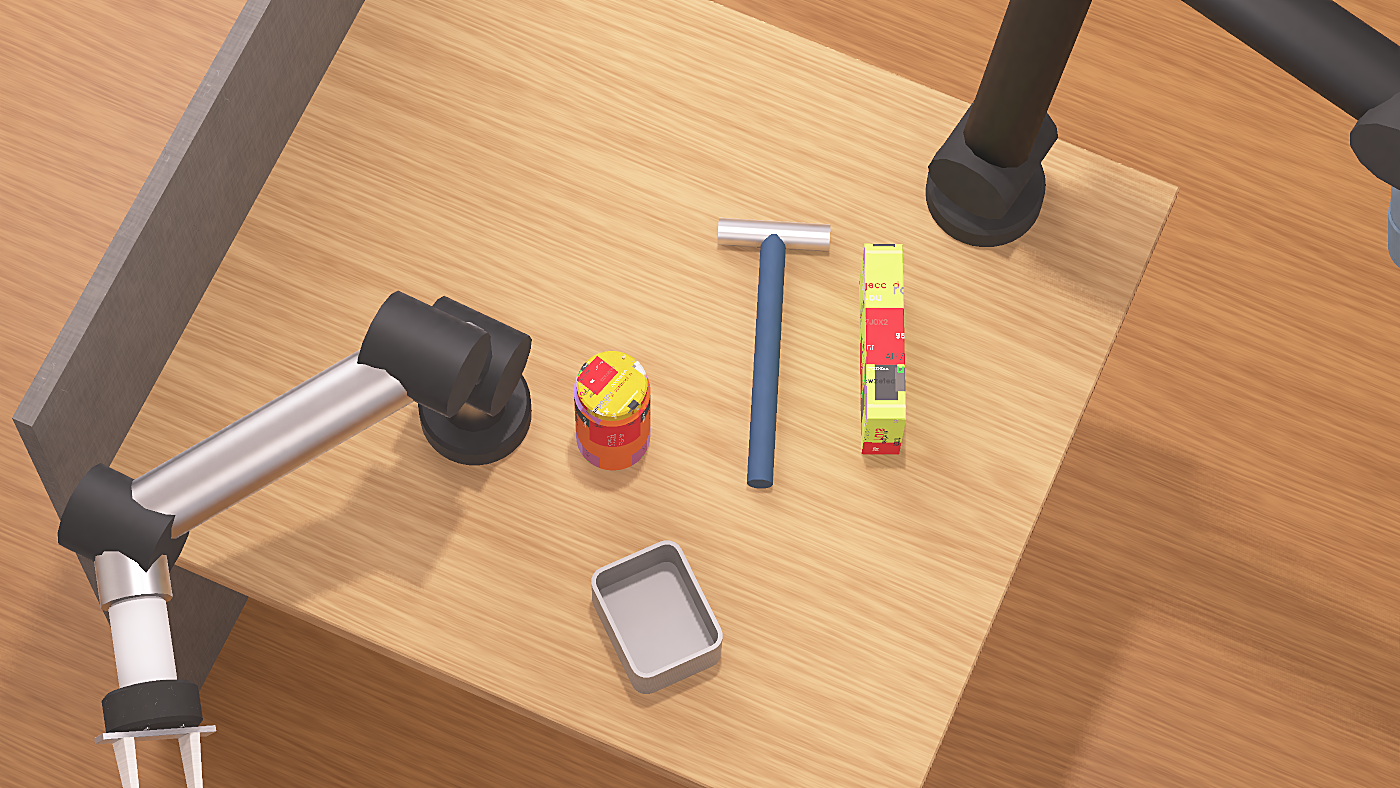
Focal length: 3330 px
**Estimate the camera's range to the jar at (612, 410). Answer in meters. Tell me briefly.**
Somewhere near 3.08 m.

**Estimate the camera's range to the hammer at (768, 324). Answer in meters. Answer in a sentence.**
I'd say 3.24 m.

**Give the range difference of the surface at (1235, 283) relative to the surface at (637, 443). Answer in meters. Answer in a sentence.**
It's 0.92 m farther away.

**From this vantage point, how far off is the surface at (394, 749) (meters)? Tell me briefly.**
About 3.84 m.

